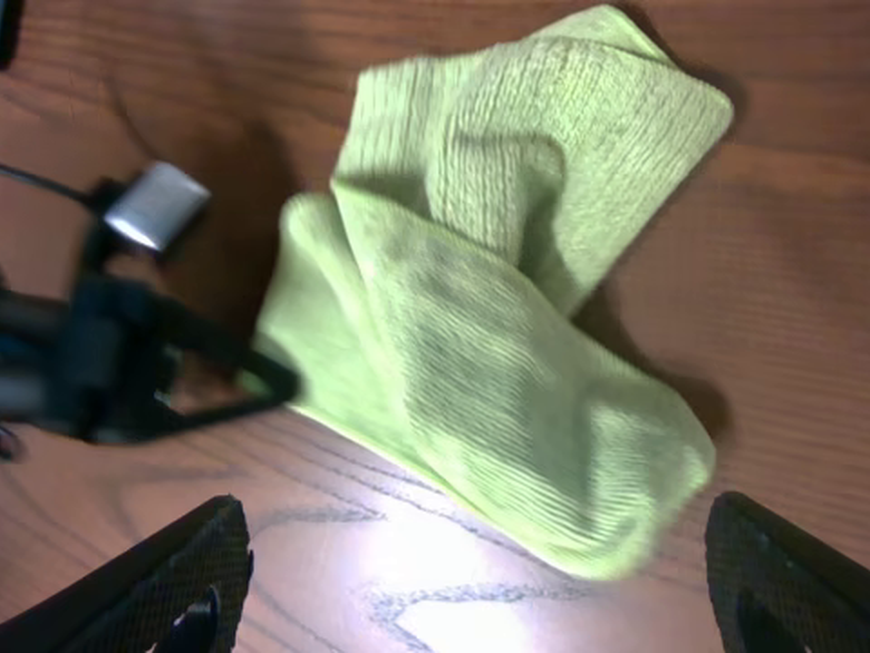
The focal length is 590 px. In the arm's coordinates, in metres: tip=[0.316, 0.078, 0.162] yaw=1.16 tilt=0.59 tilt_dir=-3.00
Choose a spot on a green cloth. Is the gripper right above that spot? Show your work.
Green cloth: at (524, 144)
Spot straight below the gripper: (586, 439)
Error right in the image ≈ -0.027 m
Error up in the image ≈ 0.120 m
Image right, in the arm's axes = (cos(yaw), sin(yaw)) = (cos(1.16), sin(1.16)) = (0.399, 0.917)
Image up, in the arm's axes = (-sin(yaw), cos(yaw)) = (-0.917, 0.399)
Move = error right · image right + error up · image up = -0.027 · (0.399, 0.917) + 0.120 · (-0.917, 0.399) = (-0.121, 0.023) m
Target = tip + move = (0.316, 0.078) + (-0.121, 0.023) = (0.195, 0.101) m
Distance to move = √((-0.121)² + 0.023²) = 0.123 m
Lined up (within 0.02 m)? 0.123 ≥ 0.02, so no
